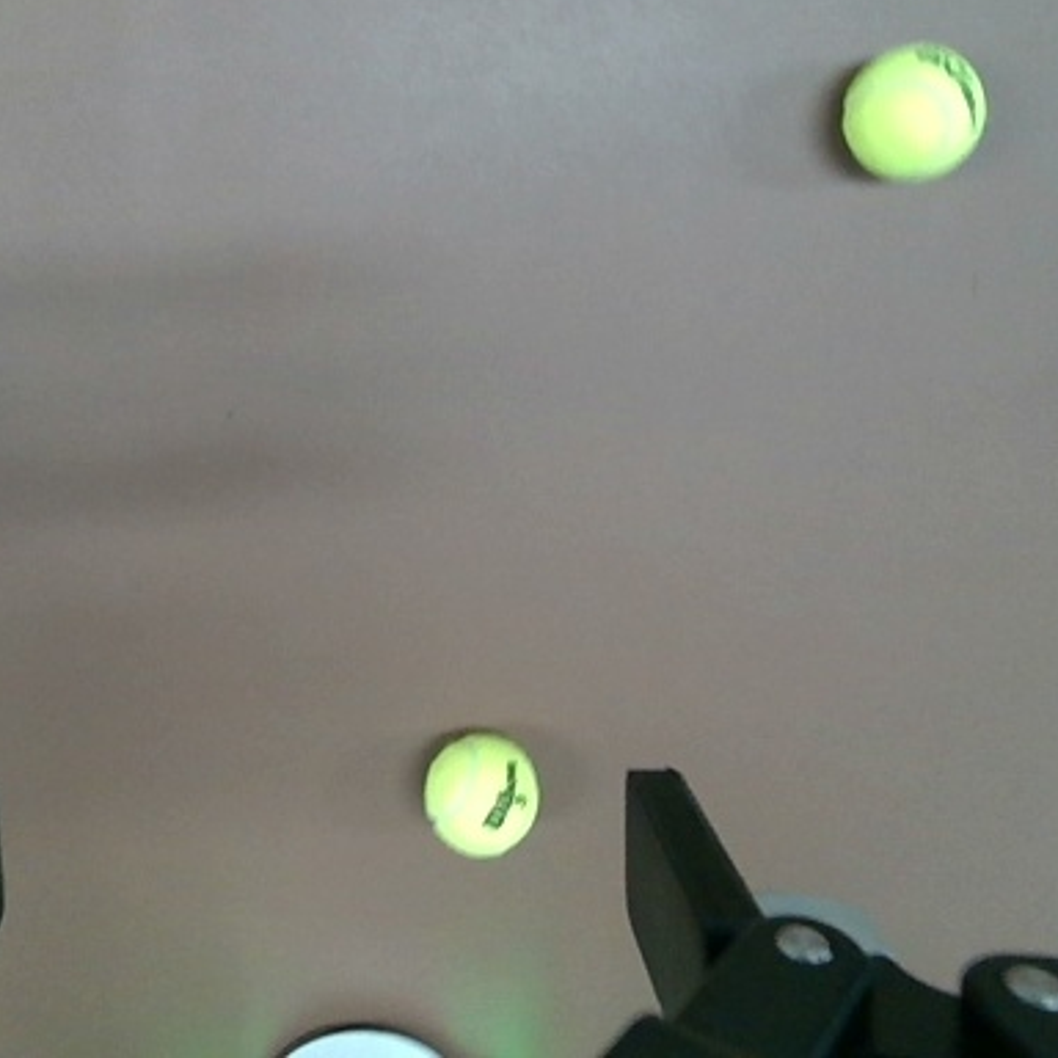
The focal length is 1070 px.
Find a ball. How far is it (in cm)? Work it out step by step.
Location: (913, 106)
Opposite edges: (914, 45), (914, 180)
Span in pixels = 180 − 45 = 135 px
Physical span ≈ 6.7 cm
Depth = focal length × physical span ÷ span in pixels = 1070 × 6.7 ÷ 135 = 53.1 cm
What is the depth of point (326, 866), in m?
0.70
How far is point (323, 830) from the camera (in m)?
0.69
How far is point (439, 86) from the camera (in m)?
0.57
